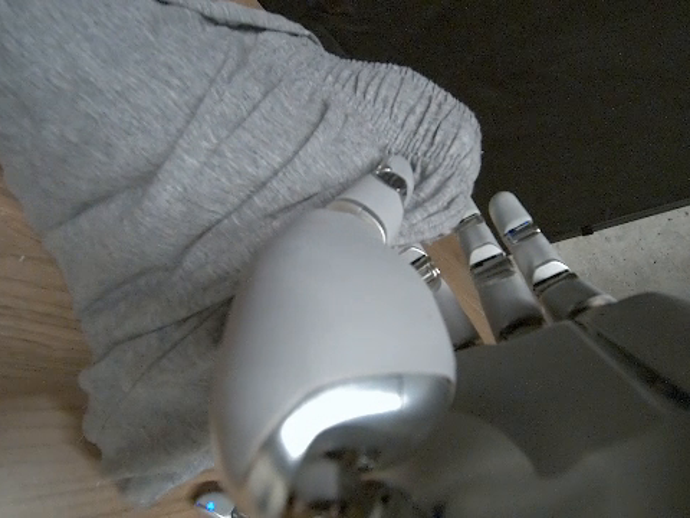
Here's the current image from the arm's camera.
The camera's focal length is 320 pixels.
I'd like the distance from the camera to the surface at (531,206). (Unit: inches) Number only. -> 28.0
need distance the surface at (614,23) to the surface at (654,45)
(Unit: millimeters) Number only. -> 73
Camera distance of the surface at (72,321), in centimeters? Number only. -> 19.7
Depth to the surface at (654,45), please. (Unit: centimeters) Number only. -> 39.6
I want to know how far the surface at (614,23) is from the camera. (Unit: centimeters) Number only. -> 38.3
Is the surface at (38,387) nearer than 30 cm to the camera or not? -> yes
